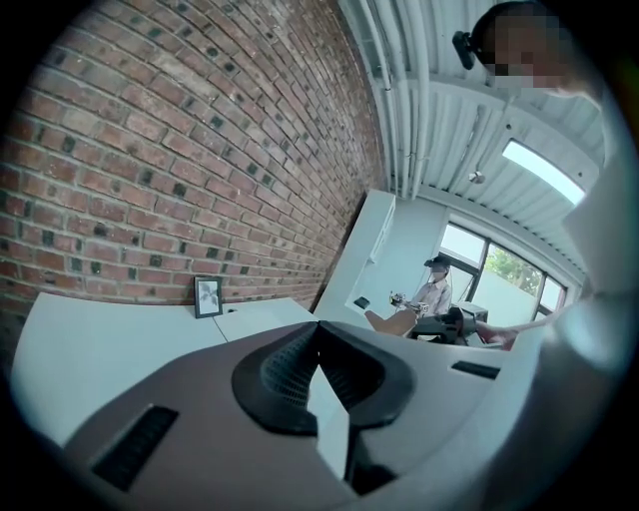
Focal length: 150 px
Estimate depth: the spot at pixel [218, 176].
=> 0.413 m
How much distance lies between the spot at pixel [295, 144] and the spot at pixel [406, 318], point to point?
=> 0.758 m
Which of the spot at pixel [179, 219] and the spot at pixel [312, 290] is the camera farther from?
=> The spot at pixel [312, 290]
